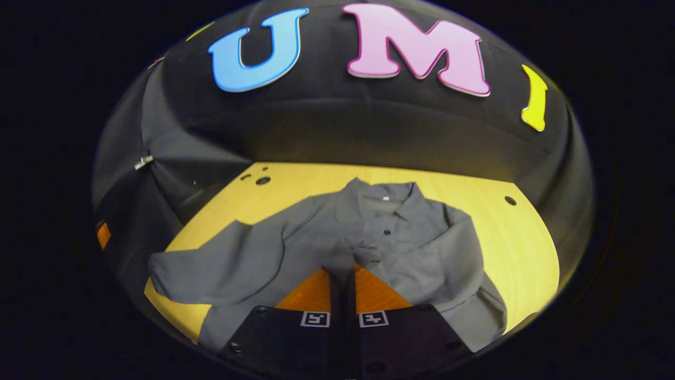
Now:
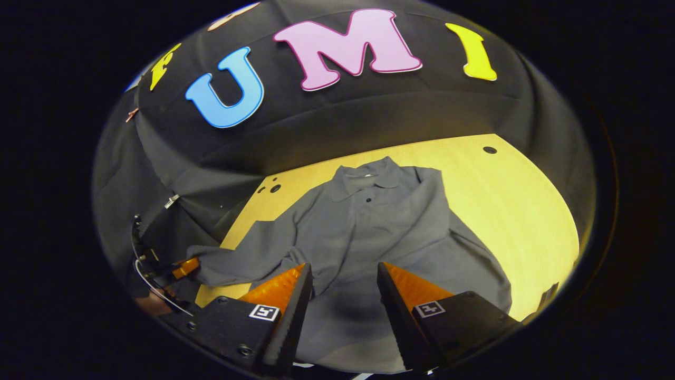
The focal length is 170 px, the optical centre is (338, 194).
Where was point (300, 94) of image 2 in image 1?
[340, 76]
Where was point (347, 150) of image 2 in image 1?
[362, 159]
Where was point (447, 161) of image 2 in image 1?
[471, 203]
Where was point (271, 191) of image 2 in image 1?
[257, 182]
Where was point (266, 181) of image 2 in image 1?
[254, 168]
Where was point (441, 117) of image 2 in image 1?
[476, 153]
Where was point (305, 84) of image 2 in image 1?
[353, 66]
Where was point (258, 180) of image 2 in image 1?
[244, 164]
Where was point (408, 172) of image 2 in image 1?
[435, 208]
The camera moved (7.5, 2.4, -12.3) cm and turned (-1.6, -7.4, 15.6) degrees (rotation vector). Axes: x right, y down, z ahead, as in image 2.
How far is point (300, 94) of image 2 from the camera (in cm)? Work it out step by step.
In image 1: (340, 76)
Lens distortion: too large to triangulate
Estimated depth ≈ 41.5 cm
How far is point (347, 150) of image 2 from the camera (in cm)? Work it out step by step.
In image 1: (362, 159)
Lens distortion: too large to triangulate
Estimated depth ≈ 63.0 cm
